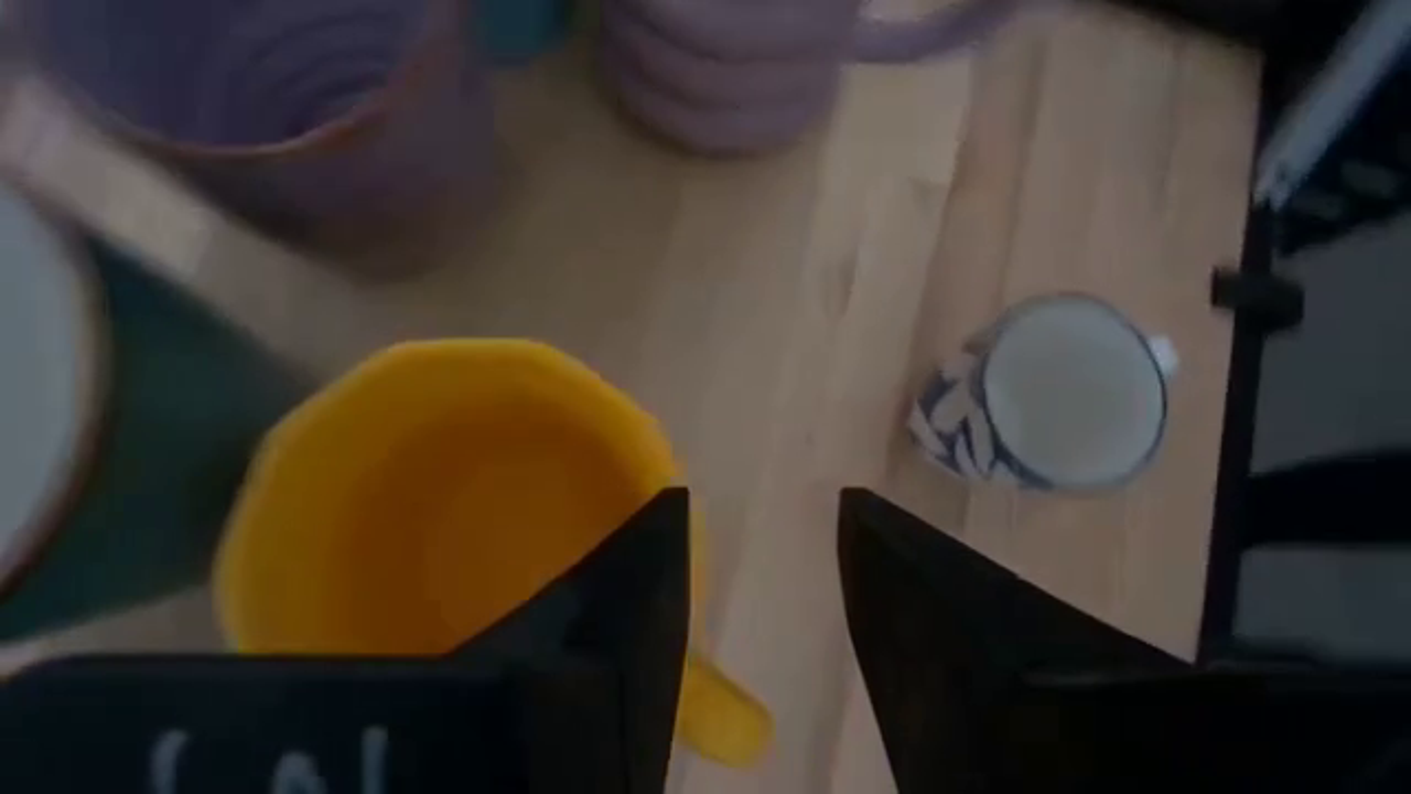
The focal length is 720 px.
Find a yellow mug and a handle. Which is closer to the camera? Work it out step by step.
Yellow mug: pixel (472, 440), depth: about 19.0 cm
Handle: pixel (722, 717), depth: about 15.3 cm
Depths: 15.3 < 19.0
Closer: handle
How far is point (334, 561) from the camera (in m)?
0.156
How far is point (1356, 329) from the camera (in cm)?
46.3
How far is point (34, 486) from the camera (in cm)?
10.8
